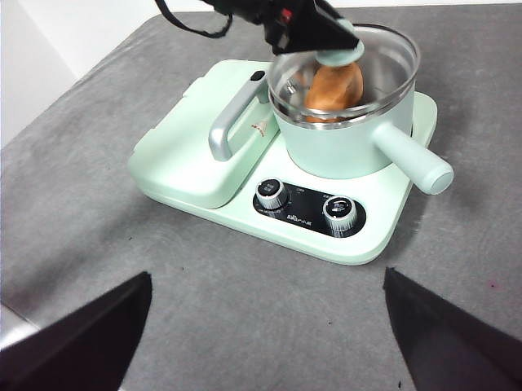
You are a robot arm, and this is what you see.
In the tool frame, what's the up-or-down component of the offset to the potato located at column 333, row 88 from the tool axis, in centimeters? Return JSON. Positive means up.

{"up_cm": 3.5}

Please estimate how far the pot located at column 343, row 142 lies ahead of the gripper tips along its pointing axis. Report lengths in centimeters. Return JSON.

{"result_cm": 26.6}

What's the lateral misalignment of the potato located at column 333, row 88 relative to the jaws, in centimeters? Return JSON. Count right as positive.

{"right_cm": 7.2}

How far forward, along the gripper's axis, is the potato located at column 333, row 88 from the tips of the jaws, in centimeters? Return JSON.

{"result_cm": 31.4}

For alignment with the pot located at column 343, row 142, is a rightward move of the end effector required? Return JSON.

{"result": true}

